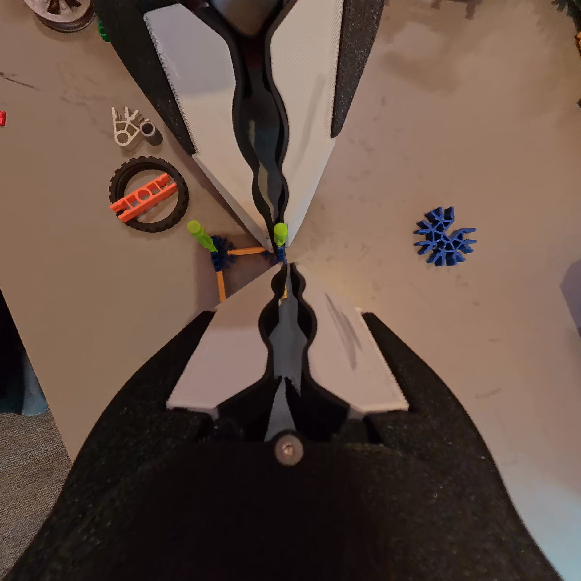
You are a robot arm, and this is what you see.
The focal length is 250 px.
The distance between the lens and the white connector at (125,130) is 5.9 in.
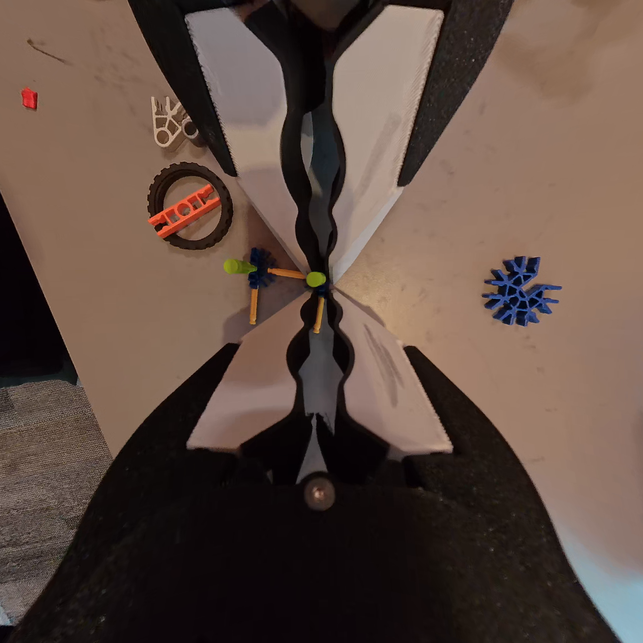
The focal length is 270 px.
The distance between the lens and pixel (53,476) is 40.4 in.
